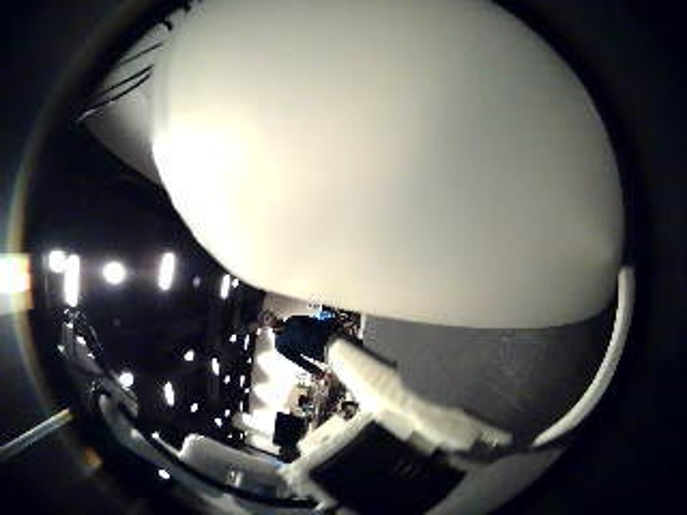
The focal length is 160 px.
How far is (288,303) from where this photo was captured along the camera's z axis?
5090mm

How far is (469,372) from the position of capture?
12.9cm

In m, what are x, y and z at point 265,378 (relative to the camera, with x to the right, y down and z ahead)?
(-2.836, 4.459, 4.593)

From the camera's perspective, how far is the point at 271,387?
451.4cm

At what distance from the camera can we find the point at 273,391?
4.464 m

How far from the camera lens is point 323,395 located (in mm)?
1600

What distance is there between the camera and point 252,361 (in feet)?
15.615

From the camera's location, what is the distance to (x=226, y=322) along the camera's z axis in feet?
11.987

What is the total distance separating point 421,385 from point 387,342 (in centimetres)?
19.5

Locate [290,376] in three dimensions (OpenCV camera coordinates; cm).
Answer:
(-183.1, 417.3, 461.0)

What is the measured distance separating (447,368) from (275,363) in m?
6.355

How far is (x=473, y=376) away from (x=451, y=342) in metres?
0.061

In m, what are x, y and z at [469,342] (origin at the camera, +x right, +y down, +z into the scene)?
(0.145, 0.105, 0.150)

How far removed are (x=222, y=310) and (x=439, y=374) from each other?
4859mm

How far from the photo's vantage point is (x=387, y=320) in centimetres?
43.9

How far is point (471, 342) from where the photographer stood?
0.147 m
